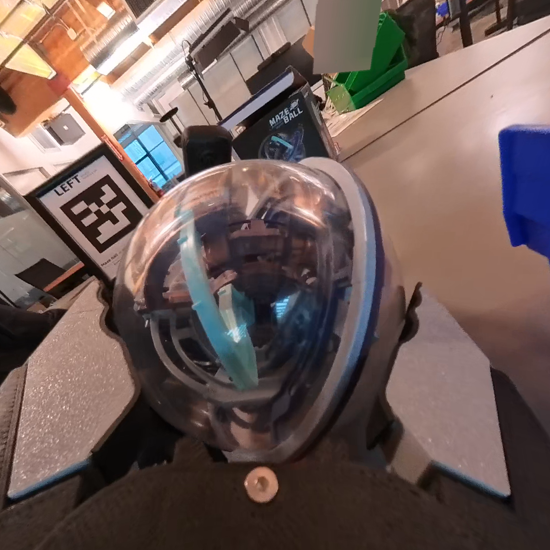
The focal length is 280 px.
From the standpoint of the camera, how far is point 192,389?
10.6 centimetres

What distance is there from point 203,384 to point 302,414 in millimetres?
40

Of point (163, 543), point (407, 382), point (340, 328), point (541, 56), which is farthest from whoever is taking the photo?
point (541, 56)

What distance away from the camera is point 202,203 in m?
0.12

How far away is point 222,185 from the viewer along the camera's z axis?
0.12 m

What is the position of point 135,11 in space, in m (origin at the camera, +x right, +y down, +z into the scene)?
(-1.711, -3.156, 3.501)

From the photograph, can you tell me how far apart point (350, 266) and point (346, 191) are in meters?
0.03

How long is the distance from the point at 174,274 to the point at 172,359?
35 millimetres

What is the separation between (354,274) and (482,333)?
125mm

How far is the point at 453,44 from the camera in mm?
4185

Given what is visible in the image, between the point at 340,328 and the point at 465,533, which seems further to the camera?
the point at 340,328

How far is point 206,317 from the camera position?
100mm

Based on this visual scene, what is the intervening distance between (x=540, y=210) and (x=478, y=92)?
527mm

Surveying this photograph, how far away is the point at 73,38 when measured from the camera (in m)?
4.07

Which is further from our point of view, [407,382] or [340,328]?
[340,328]

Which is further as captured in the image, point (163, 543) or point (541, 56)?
point (541, 56)

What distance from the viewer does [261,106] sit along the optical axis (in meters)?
0.55

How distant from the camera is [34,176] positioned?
15.049 feet

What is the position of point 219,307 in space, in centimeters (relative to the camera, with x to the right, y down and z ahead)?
(-2.2, 1.3, 10.4)

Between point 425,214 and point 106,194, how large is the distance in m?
0.76

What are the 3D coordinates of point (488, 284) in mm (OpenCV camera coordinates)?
(143, 8, 194)

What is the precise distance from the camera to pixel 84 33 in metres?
4.11

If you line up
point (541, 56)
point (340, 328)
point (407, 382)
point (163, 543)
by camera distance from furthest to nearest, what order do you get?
point (541, 56) → point (340, 328) → point (407, 382) → point (163, 543)
